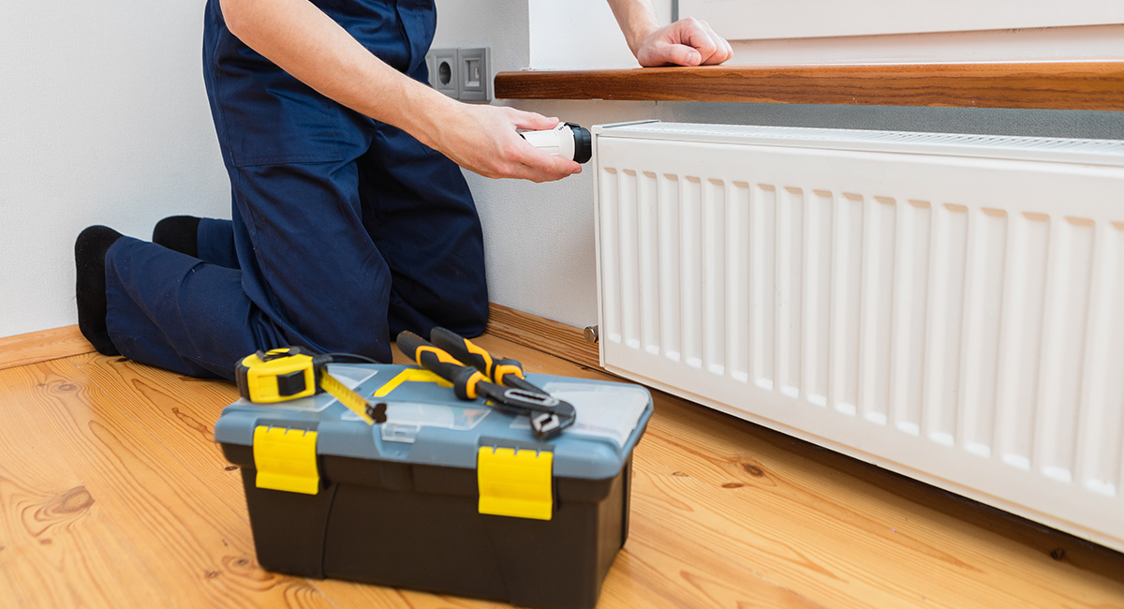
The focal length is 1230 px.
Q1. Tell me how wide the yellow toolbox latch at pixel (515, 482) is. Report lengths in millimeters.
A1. Roughly 67 millimeters

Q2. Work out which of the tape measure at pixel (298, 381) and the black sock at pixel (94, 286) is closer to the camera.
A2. The tape measure

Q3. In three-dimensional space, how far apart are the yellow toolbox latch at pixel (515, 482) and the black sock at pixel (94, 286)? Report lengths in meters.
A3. Roughly 1.052 meters

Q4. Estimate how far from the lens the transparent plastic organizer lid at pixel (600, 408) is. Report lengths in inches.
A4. Roughly 46.6 inches

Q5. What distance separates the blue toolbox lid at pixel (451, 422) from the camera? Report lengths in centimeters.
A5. Roughly 115.7 centimeters

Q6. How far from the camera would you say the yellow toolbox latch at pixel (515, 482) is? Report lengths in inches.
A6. Roughly 44.4 inches

